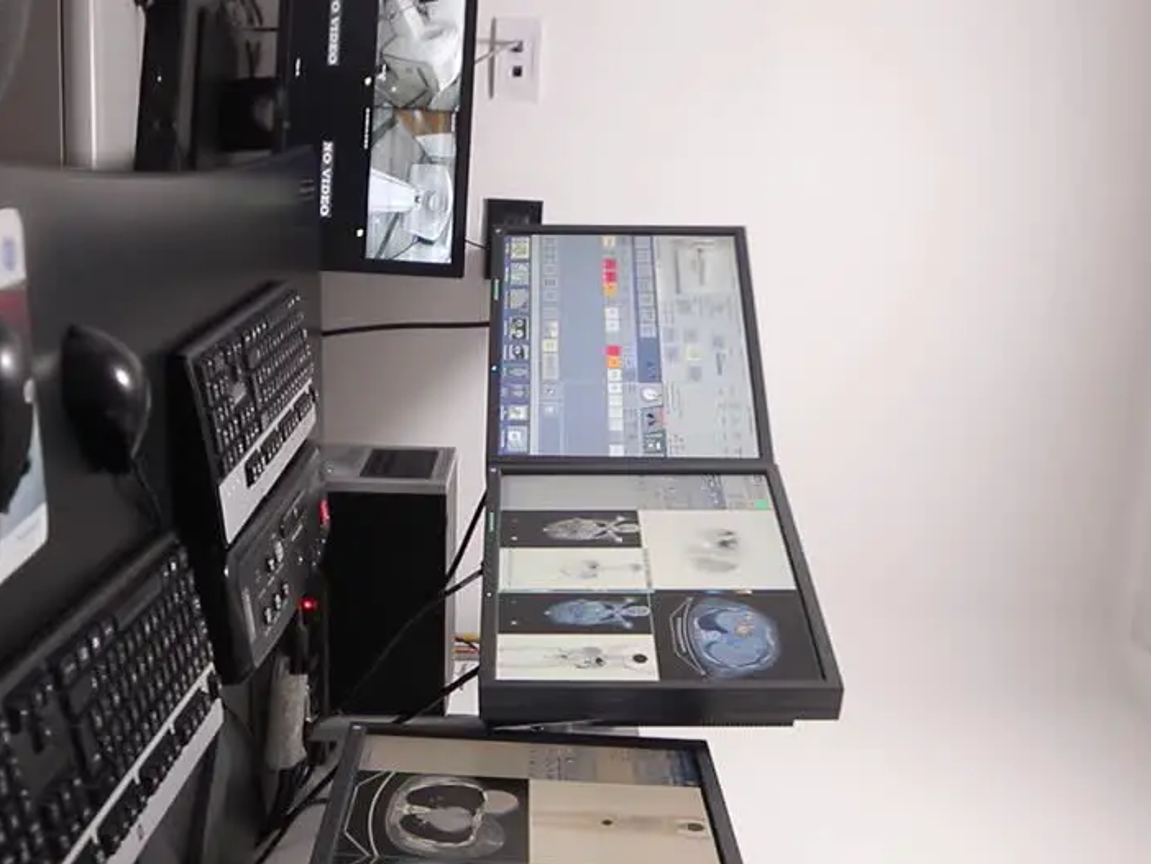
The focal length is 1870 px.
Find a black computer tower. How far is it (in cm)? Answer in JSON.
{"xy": [388, 577], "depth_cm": 239.5}
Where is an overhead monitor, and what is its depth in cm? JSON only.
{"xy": [649, 600], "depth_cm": 199.4}
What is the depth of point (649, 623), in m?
1.963
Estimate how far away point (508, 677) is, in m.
1.875
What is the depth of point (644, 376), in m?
2.371
